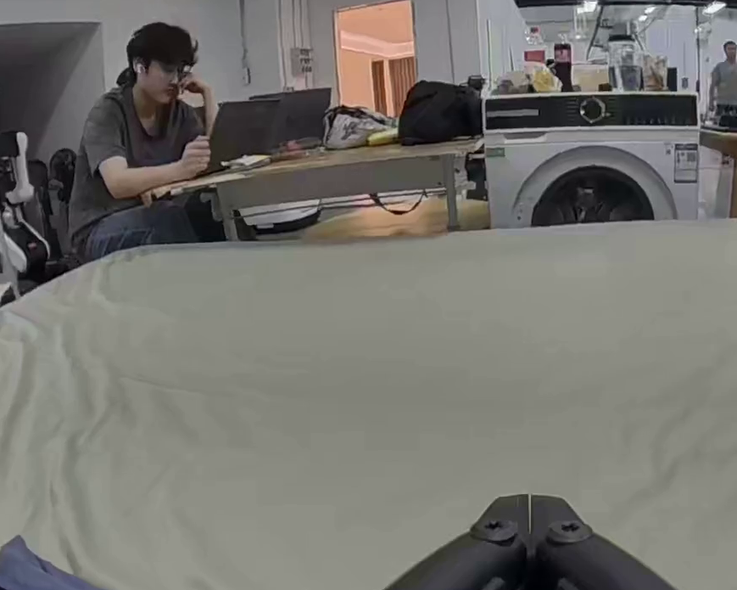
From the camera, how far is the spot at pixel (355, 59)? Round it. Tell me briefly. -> From the lens, the spot at pixel (355, 59) is about 242 inches away.
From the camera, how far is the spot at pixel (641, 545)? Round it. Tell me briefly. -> From the lens, the spot at pixel (641, 545) is about 9 inches away.
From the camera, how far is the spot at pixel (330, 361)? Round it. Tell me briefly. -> From the lens, the spot at pixel (330, 361) is about 20 inches away.
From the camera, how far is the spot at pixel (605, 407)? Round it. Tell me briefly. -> From the lens, the spot at pixel (605, 407) is about 14 inches away.
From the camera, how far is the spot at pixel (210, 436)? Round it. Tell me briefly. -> From the lens, the spot at pixel (210, 436) is about 16 inches away.
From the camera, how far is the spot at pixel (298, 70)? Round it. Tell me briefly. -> From the lens, the spot at pixel (298, 70) is about 235 inches away.
